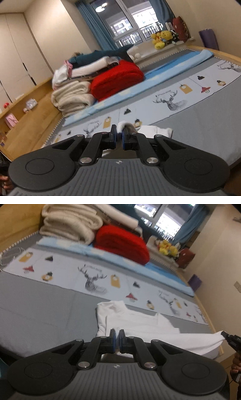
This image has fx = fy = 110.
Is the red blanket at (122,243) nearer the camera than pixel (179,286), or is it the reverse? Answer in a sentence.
It's the red blanket at (122,243).
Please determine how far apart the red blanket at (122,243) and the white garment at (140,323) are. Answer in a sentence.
I get 73.5 cm.
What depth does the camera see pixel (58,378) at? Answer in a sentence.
Pixel (58,378) sits about 4.4 cm away.
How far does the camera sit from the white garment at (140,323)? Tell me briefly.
53.0 cm, roughly.
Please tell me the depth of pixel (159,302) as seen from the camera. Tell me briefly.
Roughly 77.2 cm.
